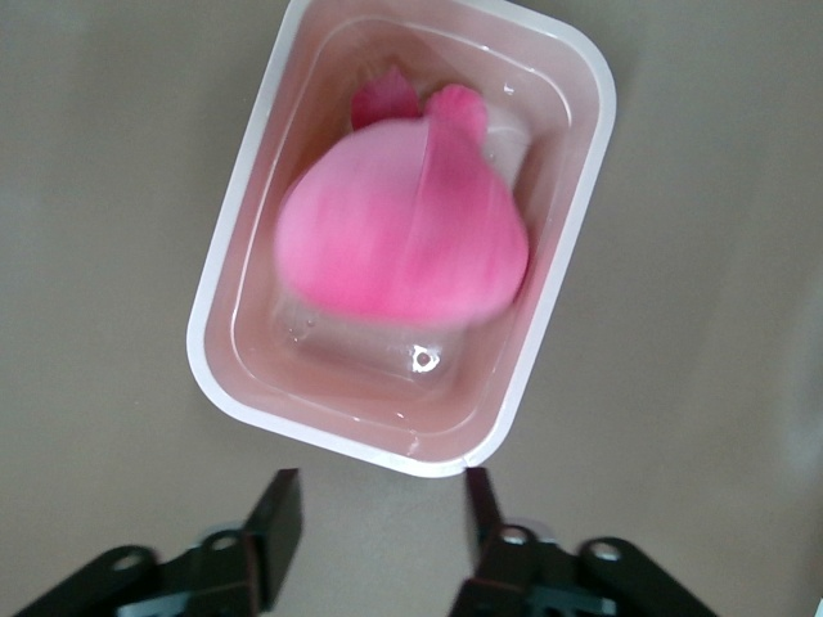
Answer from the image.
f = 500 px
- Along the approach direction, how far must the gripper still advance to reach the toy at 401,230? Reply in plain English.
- 16.0 centimeters from the fingertips.
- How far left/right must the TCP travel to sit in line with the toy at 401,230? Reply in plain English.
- 0.4 centimeters right.
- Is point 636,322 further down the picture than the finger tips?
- No.
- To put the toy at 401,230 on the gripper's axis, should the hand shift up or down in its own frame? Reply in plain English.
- It's up in the gripper's frame.
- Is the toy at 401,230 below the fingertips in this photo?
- No.
